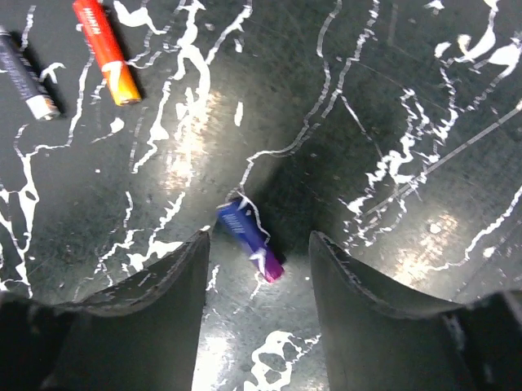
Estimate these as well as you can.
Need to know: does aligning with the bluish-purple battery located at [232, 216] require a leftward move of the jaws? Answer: Yes.
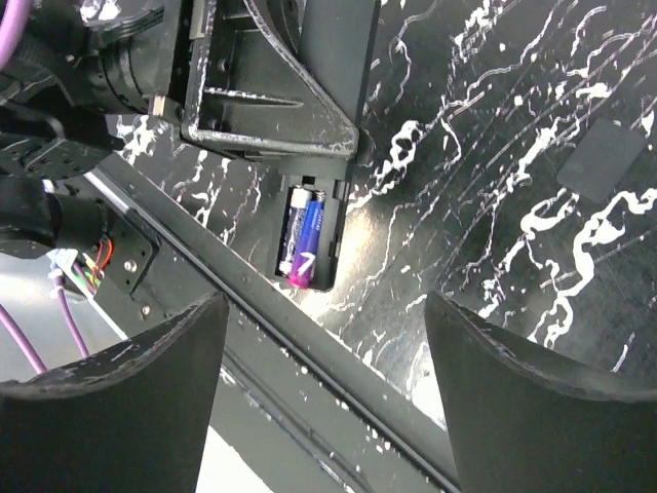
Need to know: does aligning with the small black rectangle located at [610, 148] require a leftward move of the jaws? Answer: No.
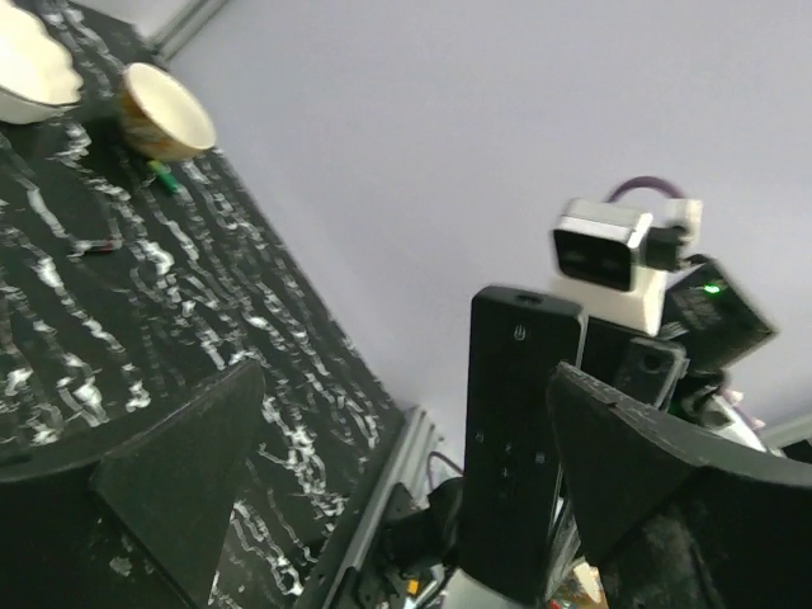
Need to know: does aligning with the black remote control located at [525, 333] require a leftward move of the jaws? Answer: No.
